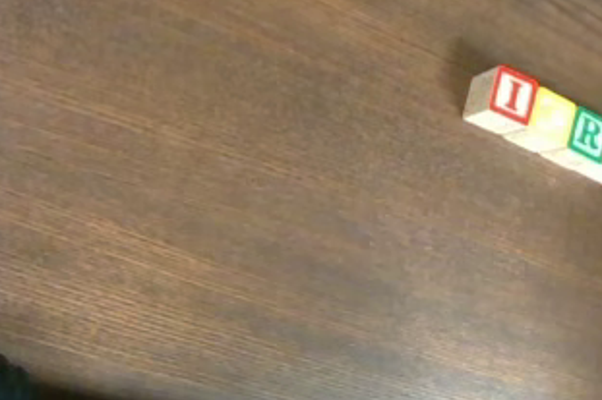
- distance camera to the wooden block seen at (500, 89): 14.9 inches
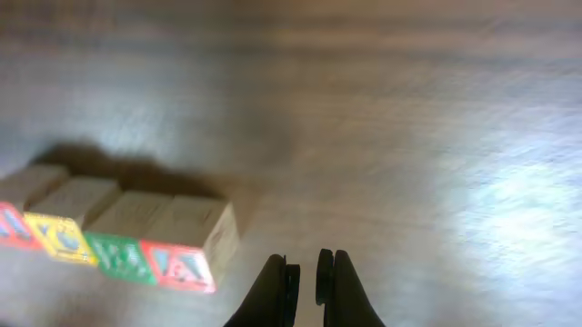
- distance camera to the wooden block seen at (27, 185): 5.5 inches
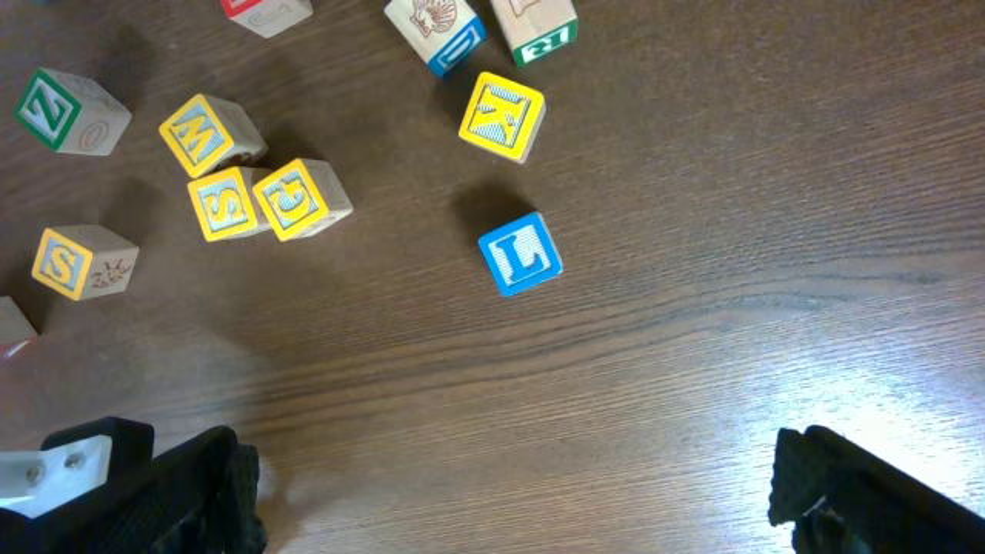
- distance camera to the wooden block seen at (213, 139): 9.5 inches
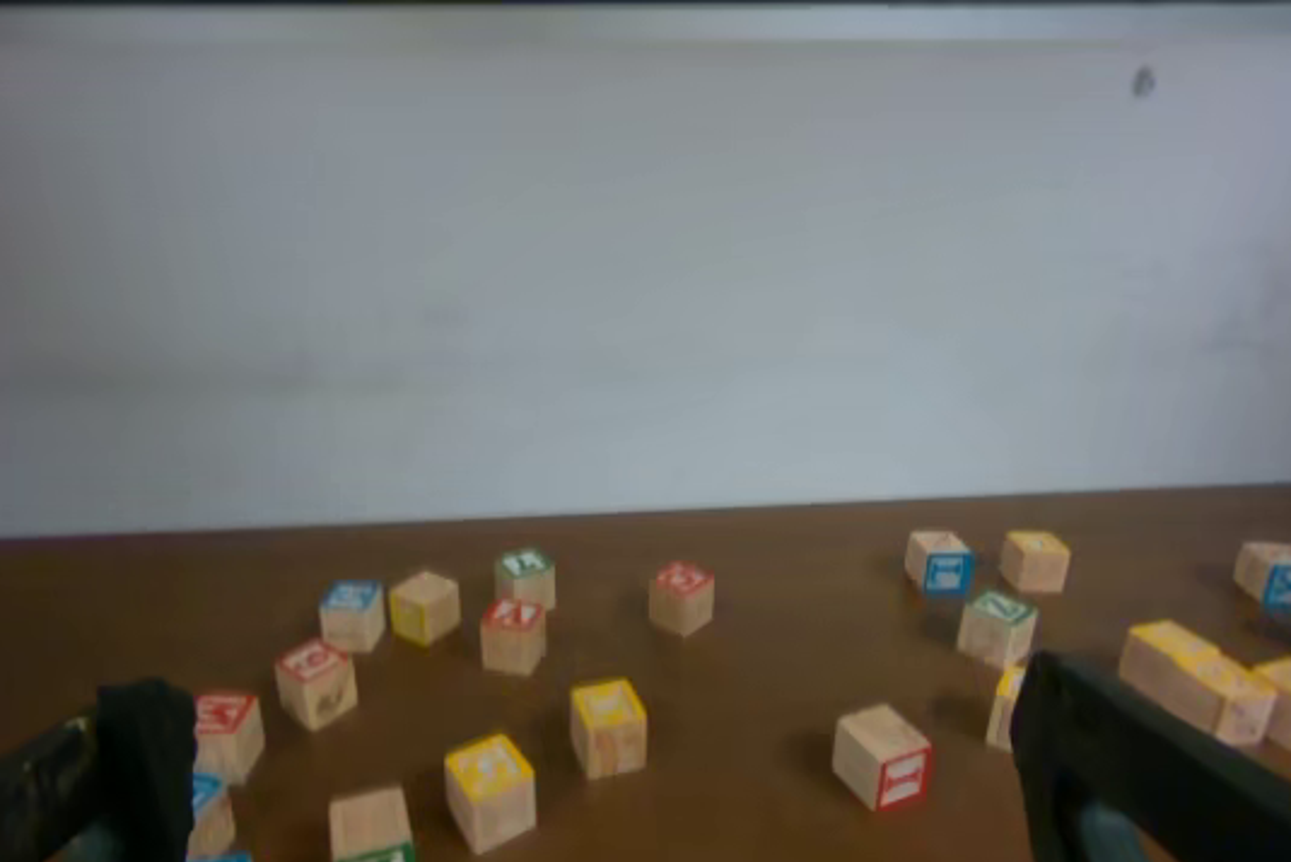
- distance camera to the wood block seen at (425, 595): 19.0 inches
